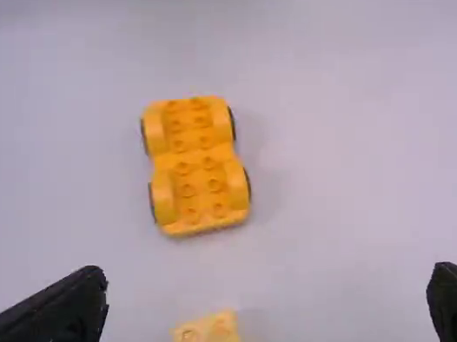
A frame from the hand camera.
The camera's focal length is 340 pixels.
**Under 60 millimeters from my fingertips to the light yellow block? Write 1 for yes and 0 for no.**
0

